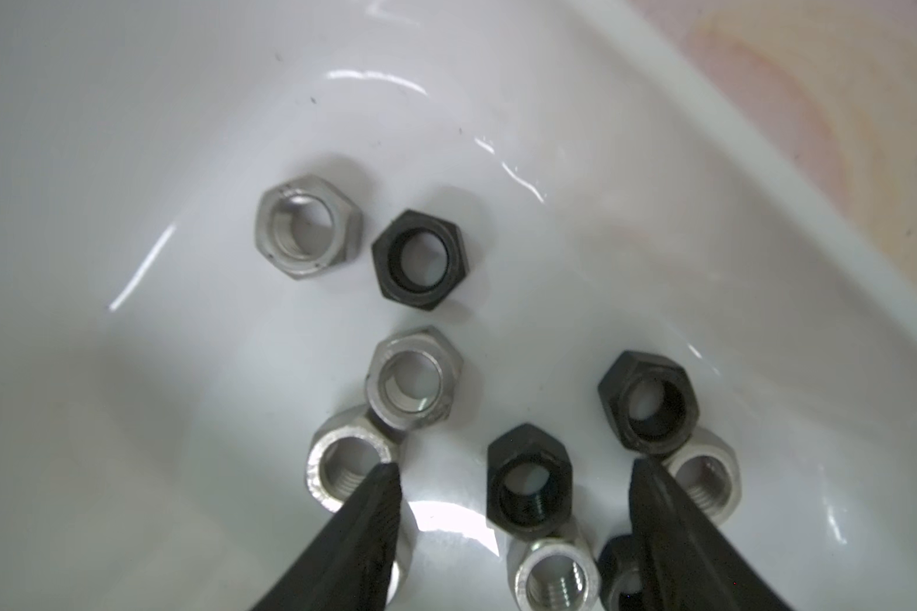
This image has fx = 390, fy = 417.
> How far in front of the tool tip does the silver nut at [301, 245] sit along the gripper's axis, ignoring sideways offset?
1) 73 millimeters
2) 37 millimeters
2
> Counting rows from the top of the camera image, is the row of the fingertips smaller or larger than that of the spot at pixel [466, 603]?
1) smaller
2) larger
1
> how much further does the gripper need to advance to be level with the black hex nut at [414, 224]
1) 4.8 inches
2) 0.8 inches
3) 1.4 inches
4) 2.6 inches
3
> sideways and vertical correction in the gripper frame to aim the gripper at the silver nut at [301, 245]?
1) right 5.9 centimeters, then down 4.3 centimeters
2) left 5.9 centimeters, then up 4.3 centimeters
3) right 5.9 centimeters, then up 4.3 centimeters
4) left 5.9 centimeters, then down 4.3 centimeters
2
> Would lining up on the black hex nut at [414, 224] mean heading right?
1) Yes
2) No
2
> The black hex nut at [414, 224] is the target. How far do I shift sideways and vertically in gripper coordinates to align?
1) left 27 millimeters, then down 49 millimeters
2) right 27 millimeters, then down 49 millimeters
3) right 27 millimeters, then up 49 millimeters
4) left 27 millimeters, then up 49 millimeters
4
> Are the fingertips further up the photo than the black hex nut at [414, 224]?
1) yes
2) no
2
